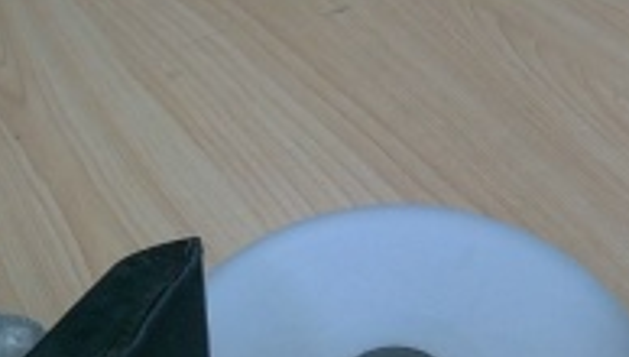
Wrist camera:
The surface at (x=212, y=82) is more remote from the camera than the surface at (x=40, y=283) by eighty-six millimetres.
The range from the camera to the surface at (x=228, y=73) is three hundred seventy-five millimetres.
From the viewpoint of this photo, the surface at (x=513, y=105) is three hundred thirty-three millimetres away.
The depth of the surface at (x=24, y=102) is three hundred seventy-four millimetres.
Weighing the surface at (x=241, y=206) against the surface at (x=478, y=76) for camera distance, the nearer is the surface at (x=241, y=206).
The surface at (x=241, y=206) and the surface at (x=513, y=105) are one hundred thirty-seven millimetres apart.
